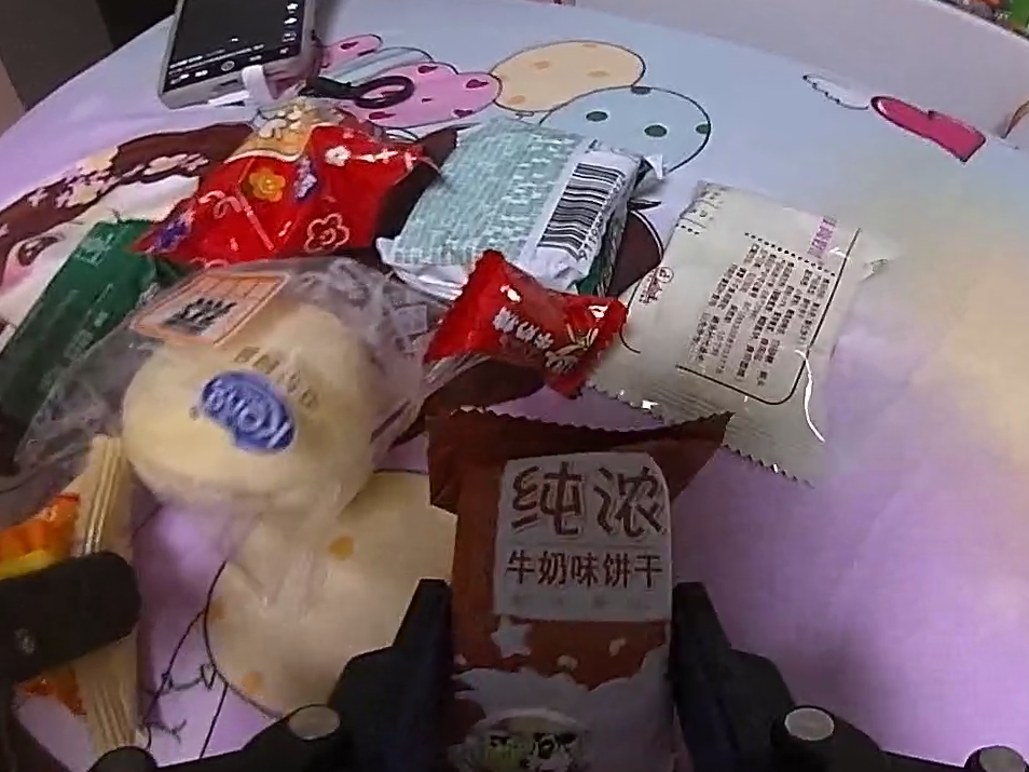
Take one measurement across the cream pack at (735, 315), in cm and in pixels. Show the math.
Actual size ≈ 5.1 cm
Opposite edges: (646, 276), (831, 357)
Size in pixels = √((831 - 646)² + (357 - 276)²) = 202 px
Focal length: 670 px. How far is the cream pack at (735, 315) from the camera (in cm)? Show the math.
Distance from the camera = focal length · actual size / size in pixels = 670 · 5.1 / 202 = 16.9 cm
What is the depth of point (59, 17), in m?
0.381
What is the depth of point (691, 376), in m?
0.158
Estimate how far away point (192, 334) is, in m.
0.121
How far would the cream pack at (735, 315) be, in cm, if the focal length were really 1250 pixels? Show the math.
Distance from the camera = focal length · actual size / size in pixels = 1250 · 5.1 / 202 = 31.6 cm
